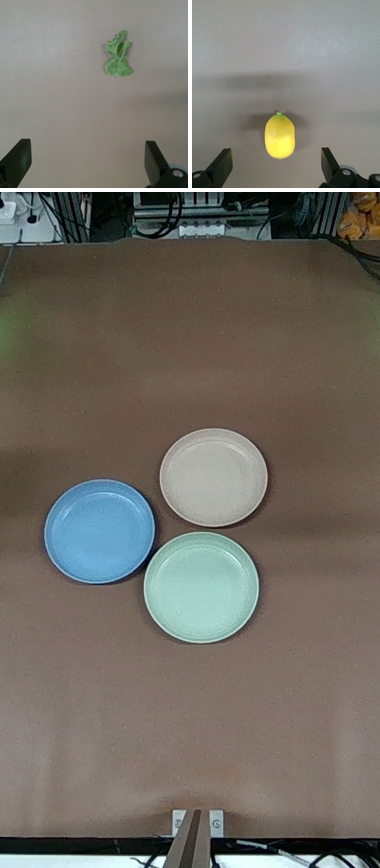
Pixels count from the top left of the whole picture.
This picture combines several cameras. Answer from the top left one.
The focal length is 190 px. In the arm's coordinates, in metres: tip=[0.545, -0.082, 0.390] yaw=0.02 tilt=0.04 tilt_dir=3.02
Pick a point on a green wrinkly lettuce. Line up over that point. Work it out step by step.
Green wrinkly lettuce: pixel (118, 55)
Where the gripper would land: (103, 87)
Gap right in the picture ≈ 0.045 m
Gap up in the picture ≈ 0.090 m
Picture right, in the arm's axes = (cos(yaw), sin(yaw)) = (cos(0.02), sin(0.02)) = (1.000, 0.020)
Picture up, in the arm's axes = (-sin(yaw), cos(yaw)) = (-0.020, 1.000)
Move = gap right * picture right + gap up * picture up = 0.045 * (1.000, 0.020) + 0.090 * (-0.020, 1.000) = (0.043, 0.091) m
Goal = tip + move = (0.545, -0.082) + (0.043, 0.091) = (0.588, 0.009) m
Length of the move = sqrt(0.043^2 + 0.091^2) = 0.101 m
Lined up before moving (within 0.02 m)? 0.101 >= 0.02, so no
